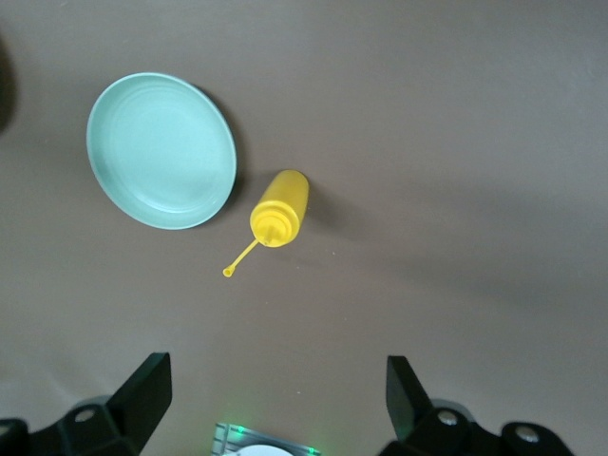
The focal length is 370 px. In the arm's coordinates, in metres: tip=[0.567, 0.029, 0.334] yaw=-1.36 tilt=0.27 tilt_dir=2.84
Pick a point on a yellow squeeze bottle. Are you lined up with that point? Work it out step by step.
Yellow squeeze bottle: at (275, 220)
Going straight down, the gripper lands at: (330, 186)
Gap right in the picture ≈ -0.040 m
Gap up in the picture ≈ 0.003 m
Picture right, in the arm's axes = (cos(yaw), sin(yaw)) = (cos(-1.36), sin(-1.36)) = (0.209, -0.978)
Picture up, in the arm's axes = (-sin(yaw), cos(yaw)) = (0.978, 0.209)
Move = gap right × picture right + gap up × picture up = -0.040 × (0.209, -0.978) + 0.003 × (0.978, 0.209) = (-0.005, 0.040) m
Target = tip + move = (0.567, 0.029) + (-0.005, 0.040) = (0.562, 0.069) m
Distance to move = √((-0.005)² + 0.040²) = 0.040 m
Lined up (within 0.02 m)? 0.040 ≥ 0.02, so no
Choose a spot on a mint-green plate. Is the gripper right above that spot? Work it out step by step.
Mint-green plate: at (159, 138)
Going straight down, the gripper lands at: (330, 186)
Gap right in the picture ≈ -0.224 m
Gap up in the picture ≈ 0.060 m
Picture right, in the arm's axes = (cos(yaw), sin(yaw)) = (cos(-1.36), sin(-1.36)) = (0.209, -0.978)
Picture up, in the arm's axes = (-sin(yaw), cos(yaw)) = (0.978, 0.209)
Move = gap right × picture right + gap up × picture up = -0.224 × (0.209, -0.978) + 0.060 × (0.978, 0.209) = (0.012, 0.232) m
Target = tip + move = (0.567, 0.029) + (0.012, 0.232) = (0.579, 0.261) m
Distance to move = √(0.012² + 0.232²) = 0.232 m
Lined up (within 0.02 m)? 0.232 ≥ 0.02, so no
